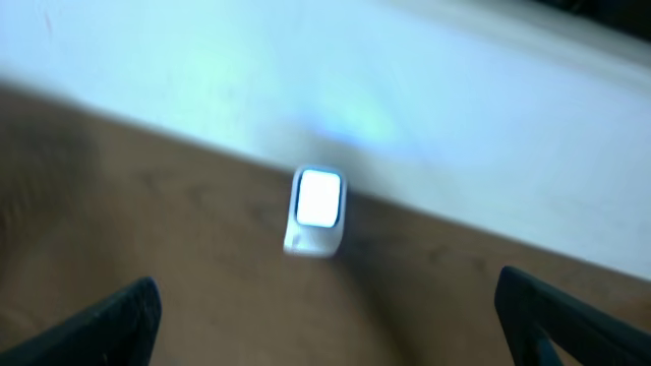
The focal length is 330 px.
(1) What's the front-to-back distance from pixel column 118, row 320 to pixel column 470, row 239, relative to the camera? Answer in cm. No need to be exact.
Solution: The distance from the camera to pixel column 470, row 239 minus the distance to pixel column 118, row 320 comes out to 58 cm.
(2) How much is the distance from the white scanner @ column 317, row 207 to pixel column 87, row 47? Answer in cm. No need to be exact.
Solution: Between the white scanner @ column 317, row 207 and pixel column 87, row 47, the distance is 43 cm.
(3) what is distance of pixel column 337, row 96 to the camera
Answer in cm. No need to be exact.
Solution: The picture puts pixel column 337, row 96 at a depth of 48 cm.
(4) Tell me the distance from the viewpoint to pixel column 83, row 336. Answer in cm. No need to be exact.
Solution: From the lens, pixel column 83, row 336 is about 7 cm away.
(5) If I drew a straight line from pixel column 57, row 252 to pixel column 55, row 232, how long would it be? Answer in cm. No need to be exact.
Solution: As the crow flies, pixel column 57, row 252 to pixel column 55, row 232 is 3 cm.
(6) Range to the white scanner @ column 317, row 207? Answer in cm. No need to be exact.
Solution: The white scanner @ column 317, row 207 appears at a camera distance of 53 cm.
